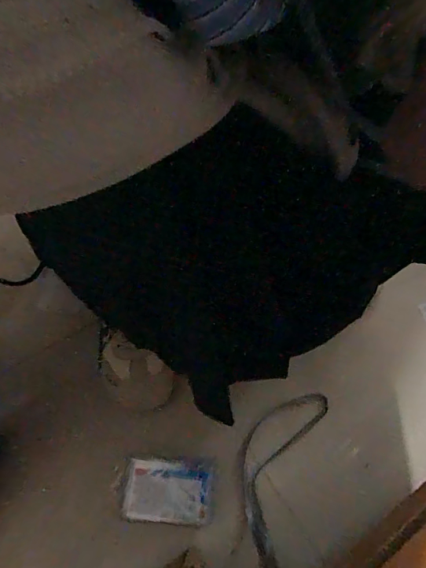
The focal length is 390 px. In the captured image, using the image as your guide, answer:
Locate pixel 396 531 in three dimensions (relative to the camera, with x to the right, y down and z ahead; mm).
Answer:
(192, 259, 409)

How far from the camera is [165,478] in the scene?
49.2 cm

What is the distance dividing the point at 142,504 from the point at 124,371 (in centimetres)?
16.4

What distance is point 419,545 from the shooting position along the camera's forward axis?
0.394 metres

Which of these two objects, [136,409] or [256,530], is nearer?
[256,530]

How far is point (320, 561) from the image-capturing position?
0.422 m

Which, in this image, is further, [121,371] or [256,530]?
[121,371]

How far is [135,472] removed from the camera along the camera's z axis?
0.493 m

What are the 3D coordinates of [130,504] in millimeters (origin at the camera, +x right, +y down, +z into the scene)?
(-100, 267, 475)

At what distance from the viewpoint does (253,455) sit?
0.523m

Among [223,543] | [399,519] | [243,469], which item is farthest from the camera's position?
[243,469]

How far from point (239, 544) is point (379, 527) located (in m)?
0.159

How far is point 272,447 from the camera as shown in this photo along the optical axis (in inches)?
20.59

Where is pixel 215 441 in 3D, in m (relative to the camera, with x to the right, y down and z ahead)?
(0.003, 0.207, 0.517)

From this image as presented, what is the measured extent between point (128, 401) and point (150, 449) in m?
0.069

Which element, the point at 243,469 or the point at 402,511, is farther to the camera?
the point at 243,469

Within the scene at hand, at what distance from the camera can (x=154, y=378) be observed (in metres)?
0.537

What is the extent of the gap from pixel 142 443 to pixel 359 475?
0.958ft

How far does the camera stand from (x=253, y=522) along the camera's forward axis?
1.548ft

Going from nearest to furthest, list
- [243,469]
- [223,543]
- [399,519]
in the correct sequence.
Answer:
[399,519], [223,543], [243,469]

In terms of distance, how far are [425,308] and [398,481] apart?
27.0 centimetres

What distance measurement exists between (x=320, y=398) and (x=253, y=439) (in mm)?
109

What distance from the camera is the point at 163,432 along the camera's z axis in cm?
51.4
